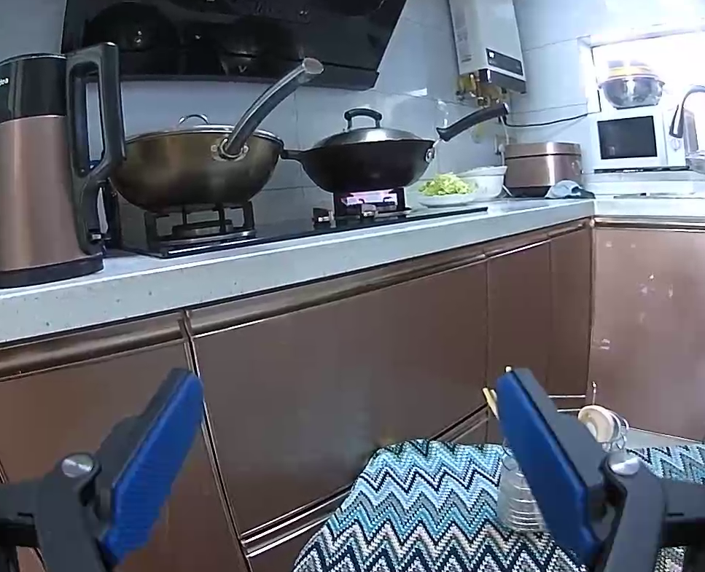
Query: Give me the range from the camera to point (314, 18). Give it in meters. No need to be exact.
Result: ~0.96 m
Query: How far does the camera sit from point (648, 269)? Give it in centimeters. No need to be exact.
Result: ~107 cm
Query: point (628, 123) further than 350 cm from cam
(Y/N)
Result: N
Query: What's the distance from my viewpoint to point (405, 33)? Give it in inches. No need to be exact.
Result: ~56 in
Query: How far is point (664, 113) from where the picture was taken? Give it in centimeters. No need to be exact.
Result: ~130 cm
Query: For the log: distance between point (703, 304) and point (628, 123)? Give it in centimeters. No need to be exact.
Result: ~86 cm
